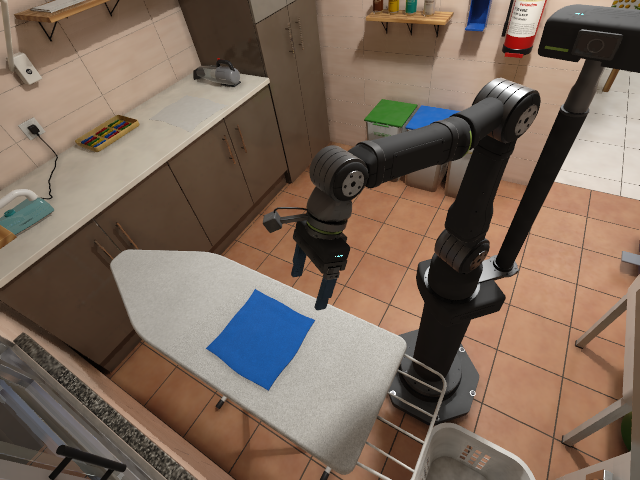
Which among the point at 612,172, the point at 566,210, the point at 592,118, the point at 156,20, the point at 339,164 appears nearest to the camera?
the point at 339,164

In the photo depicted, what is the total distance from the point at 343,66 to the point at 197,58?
1070 mm

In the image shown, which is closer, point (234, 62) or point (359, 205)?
point (234, 62)

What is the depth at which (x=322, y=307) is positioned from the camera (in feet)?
1.99

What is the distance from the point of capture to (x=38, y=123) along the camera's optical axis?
1.75 meters

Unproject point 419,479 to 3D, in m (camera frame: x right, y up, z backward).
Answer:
(0.374, -0.901, -1.297)

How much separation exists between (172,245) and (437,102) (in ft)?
6.68

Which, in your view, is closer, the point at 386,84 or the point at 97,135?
the point at 97,135

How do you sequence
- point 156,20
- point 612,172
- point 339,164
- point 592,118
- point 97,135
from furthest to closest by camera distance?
point 592,118 → point 612,172 → point 156,20 → point 97,135 → point 339,164

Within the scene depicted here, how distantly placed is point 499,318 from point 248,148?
6.043 ft

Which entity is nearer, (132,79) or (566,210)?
(132,79)

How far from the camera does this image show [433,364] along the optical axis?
4.787 ft

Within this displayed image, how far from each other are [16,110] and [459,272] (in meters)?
2.11

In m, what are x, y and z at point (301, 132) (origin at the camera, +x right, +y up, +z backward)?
(-0.149, 0.864, -2.767)

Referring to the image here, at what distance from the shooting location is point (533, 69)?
6.692 ft

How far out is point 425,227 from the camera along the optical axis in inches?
95.03

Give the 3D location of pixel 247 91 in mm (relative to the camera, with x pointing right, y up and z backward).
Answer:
(-446, 914, -2120)

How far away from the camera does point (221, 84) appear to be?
221.4cm

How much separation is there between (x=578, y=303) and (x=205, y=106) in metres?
2.41

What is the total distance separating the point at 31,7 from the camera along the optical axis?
1.60m

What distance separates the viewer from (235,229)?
2518 mm

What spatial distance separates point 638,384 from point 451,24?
2.44 meters

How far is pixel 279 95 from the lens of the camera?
2.39 m
